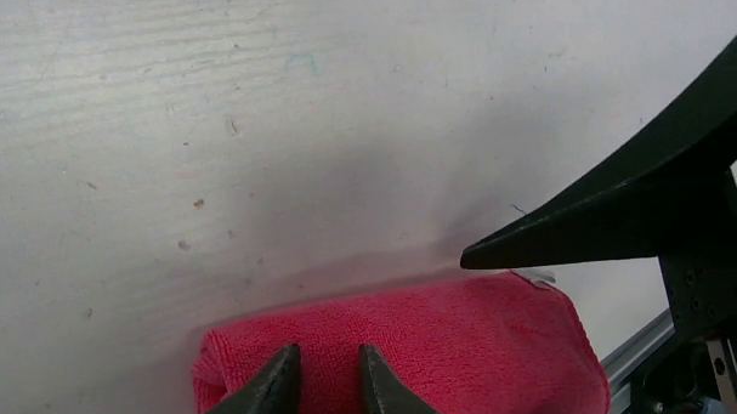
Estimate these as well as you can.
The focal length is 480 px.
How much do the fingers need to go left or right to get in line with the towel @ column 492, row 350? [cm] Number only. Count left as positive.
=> -5.8
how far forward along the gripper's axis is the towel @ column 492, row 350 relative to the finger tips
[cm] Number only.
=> 1.2
